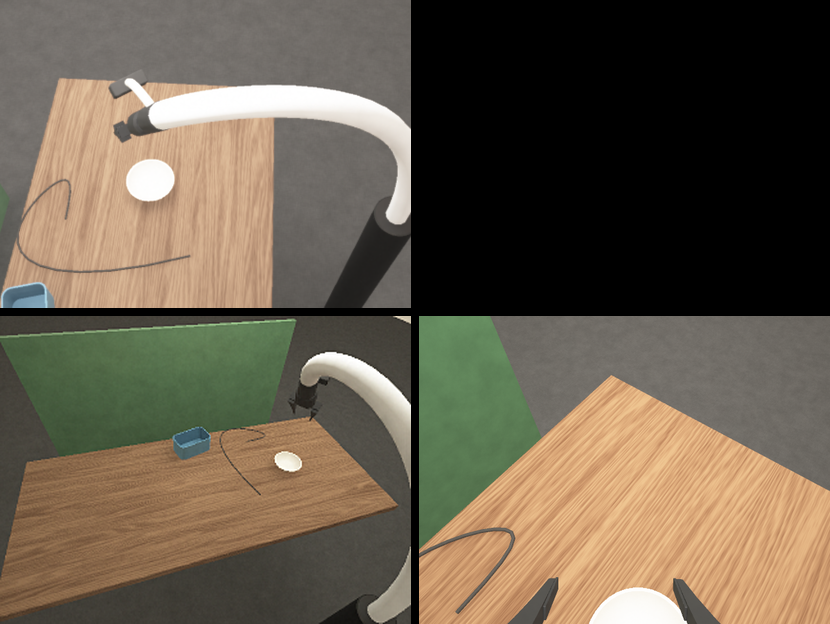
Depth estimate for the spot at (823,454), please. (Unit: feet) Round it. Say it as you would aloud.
four feet
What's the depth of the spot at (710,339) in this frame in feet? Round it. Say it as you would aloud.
five feet
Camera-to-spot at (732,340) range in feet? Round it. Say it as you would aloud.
five feet
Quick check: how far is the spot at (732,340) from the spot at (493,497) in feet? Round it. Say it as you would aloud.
five feet
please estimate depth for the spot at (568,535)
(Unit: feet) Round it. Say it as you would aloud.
one foot
